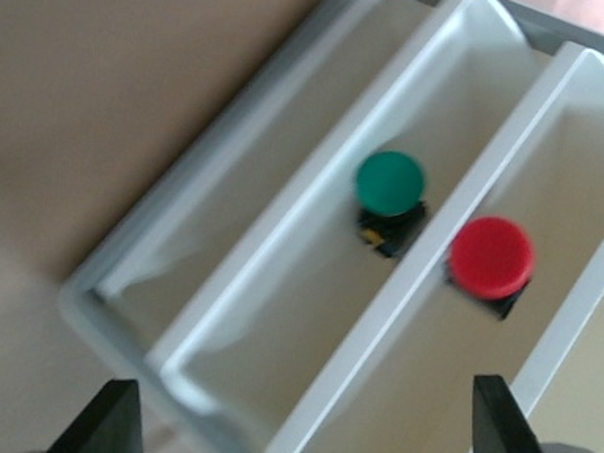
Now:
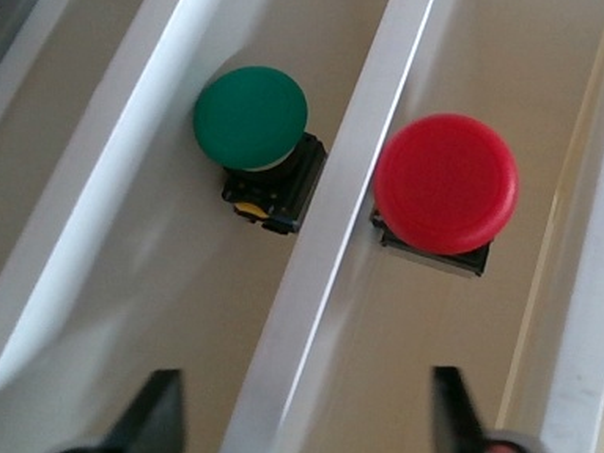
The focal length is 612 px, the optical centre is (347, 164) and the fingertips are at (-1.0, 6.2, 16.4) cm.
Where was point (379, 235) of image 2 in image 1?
[446, 276]
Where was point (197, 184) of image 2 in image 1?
[345, 213]
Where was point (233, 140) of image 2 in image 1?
[375, 194]
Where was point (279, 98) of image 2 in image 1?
[409, 176]
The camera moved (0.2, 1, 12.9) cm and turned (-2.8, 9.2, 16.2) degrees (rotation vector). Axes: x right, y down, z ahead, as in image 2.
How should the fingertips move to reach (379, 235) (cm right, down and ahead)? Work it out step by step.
Match in image 1: (446, 276)
Lens distortion: small, but the parallax is too slight for a reliable depth
Estimated depth ≈ 18.4 cm
Right of the camera = (x − centre x) × depth ÷ focal length = (379 − 347) × 18.4 ÷ 612 = 1.0 cm
Down from the camera = (y − centre y) × depth ÷ focal length = (235 − 164) × 18.4 ÷ 612 = 2.1 cm
From the fingertips = (right, down, depth) − fingertips = (1.0, 2.1, 18.4) − (-1.0, 6.2, 16.4) = (2.0, -4.1, 2.0) cm
Is that point where the fingertips would close? no
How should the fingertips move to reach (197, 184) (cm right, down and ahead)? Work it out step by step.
Match in image 1: (345, 213)
Lens distortion: small
With the camera's turn undone = (345, 213) rotated by (2.8, -9.2, -16.2) degrees = (257, 196)
Shift in x = 257 − 197 = 60 px
Pixels from centre = 257 − 347 = -90 px
Depth = (focal length × move right − pixels from centre × move ahead) ÷ shift = (612 × 0.2 − (-90) × 12.9) ÷ 60 = (122.4 − (-1161)) ÷ 60 = 1283.4 ÷ 60 = 21.4 cm
Right of the camera = (x − centre x) × depth ÷ focal length = (197 − 347) × 21.4 ÷ 612 = -5.2 cm
Down from the camera = (y − centre y) × depth ÷ focal length = (184 − 164) × 21.4 ÷ 612 = 0.7 cm
From the fingertips = (right, down, depth) − fingertips = (-5.2, 0.7, 21.4) − (-1.0, 6.2, 16.4) = (-4.2, -5.5, 5.0) cm
Is that point where the fingertips would close? no
